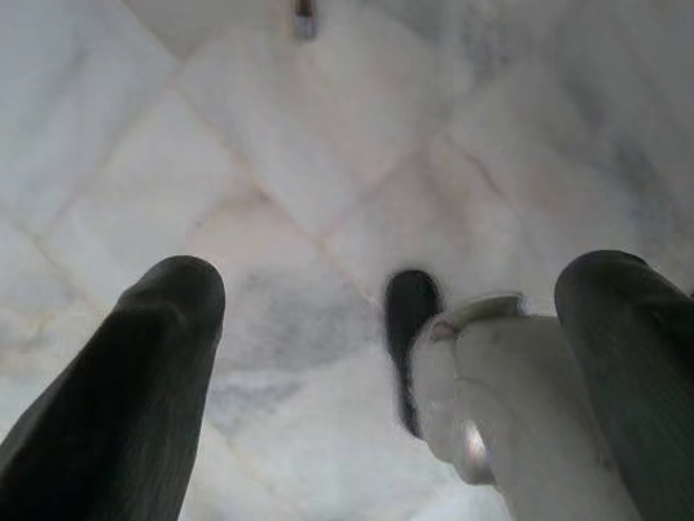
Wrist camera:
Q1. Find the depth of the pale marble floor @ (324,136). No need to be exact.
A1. 61 cm

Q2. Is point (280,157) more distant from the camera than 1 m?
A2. no

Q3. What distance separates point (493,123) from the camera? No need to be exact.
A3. 60 cm

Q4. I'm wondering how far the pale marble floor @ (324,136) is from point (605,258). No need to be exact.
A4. 54 cm

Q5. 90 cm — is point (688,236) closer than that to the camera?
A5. yes

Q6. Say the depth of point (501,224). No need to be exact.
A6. 60 cm

